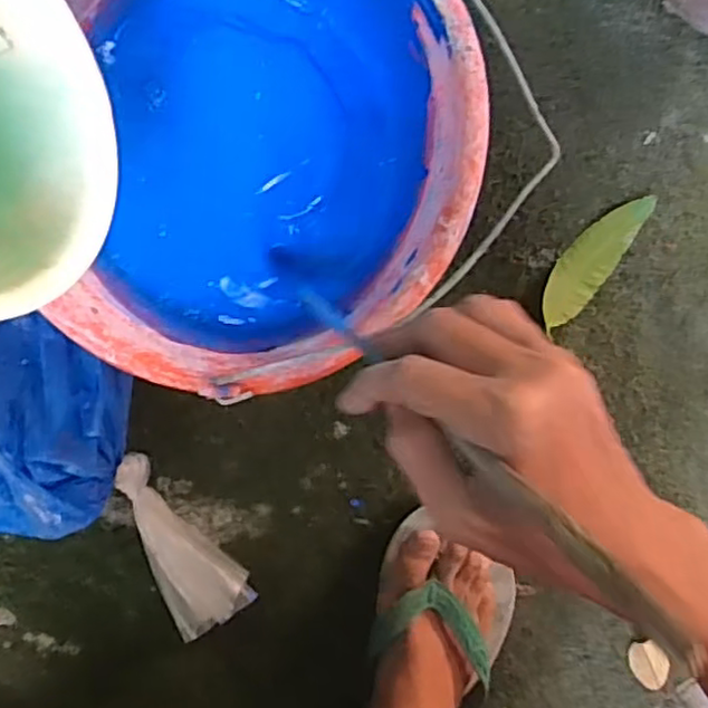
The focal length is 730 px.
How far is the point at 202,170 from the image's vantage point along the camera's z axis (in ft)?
1.380

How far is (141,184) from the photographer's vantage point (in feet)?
1.352

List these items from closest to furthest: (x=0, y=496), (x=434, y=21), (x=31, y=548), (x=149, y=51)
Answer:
(x=434, y=21) < (x=149, y=51) < (x=0, y=496) < (x=31, y=548)

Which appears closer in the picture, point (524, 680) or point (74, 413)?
point (74, 413)

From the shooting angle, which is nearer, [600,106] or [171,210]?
[171,210]

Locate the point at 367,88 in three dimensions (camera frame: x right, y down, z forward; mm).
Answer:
(8, -150, 416)

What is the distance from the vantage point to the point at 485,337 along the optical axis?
0.263 m

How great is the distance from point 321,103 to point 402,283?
13.1 cm

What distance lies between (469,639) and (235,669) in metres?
0.185

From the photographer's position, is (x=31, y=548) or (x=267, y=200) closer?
(x=267, y=200)

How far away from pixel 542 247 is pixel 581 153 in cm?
7.0

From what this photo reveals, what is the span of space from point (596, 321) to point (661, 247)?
67 millimetres

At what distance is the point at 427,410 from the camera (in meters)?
0.261

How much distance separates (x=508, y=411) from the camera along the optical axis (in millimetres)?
242

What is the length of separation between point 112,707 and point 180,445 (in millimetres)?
222

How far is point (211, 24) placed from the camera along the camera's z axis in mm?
410

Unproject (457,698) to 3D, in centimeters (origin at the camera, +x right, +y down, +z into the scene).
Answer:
(7.6, 25.2, 53.7)

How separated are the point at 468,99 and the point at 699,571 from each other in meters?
0.225

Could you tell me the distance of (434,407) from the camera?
0.848 ft

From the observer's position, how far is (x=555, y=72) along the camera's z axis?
0.504m

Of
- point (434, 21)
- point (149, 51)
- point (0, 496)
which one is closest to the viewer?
point (434, 21)

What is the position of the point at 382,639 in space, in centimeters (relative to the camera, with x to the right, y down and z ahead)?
(2.0, 20.0, 51.4)

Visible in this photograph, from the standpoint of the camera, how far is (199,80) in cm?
41.4
